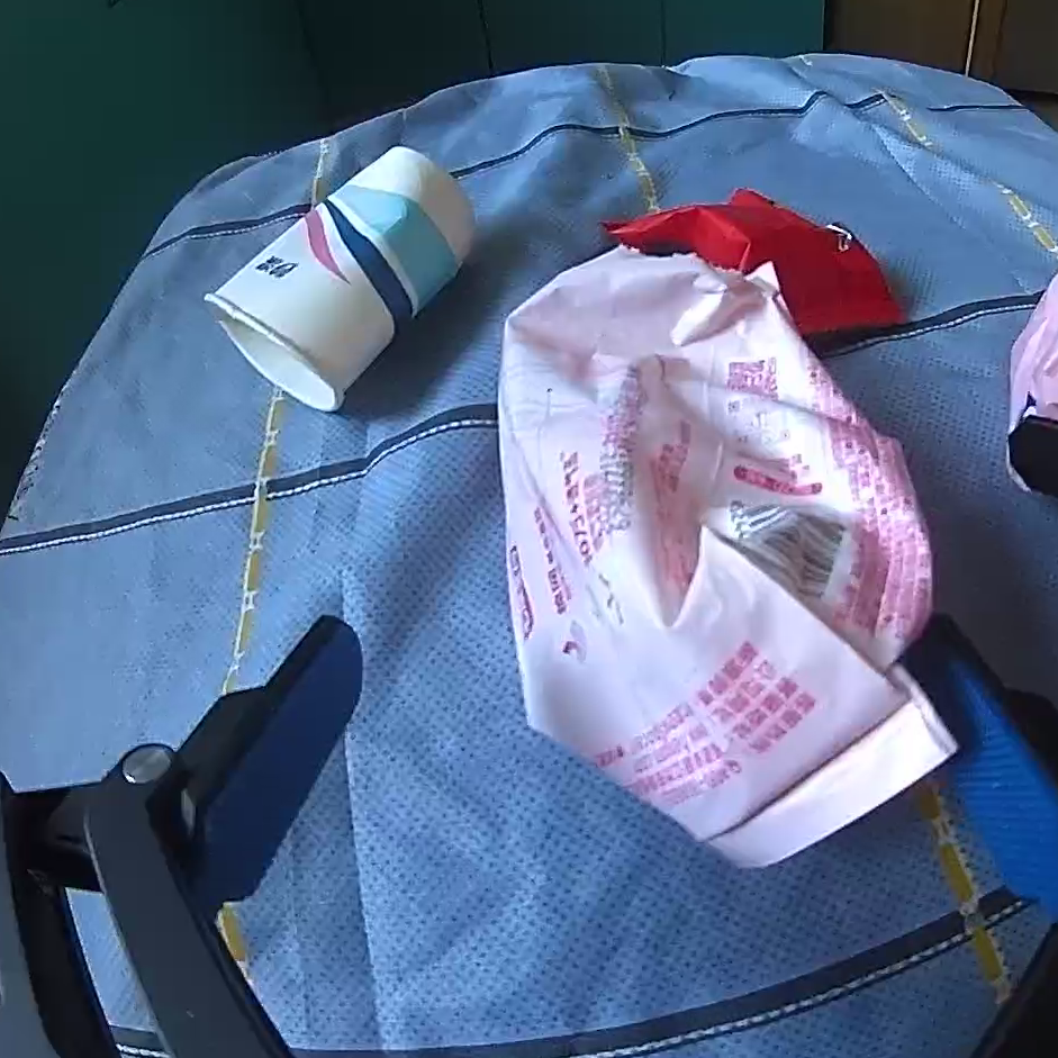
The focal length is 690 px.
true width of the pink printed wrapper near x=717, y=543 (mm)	69
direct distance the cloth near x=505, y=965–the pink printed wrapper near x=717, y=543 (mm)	98
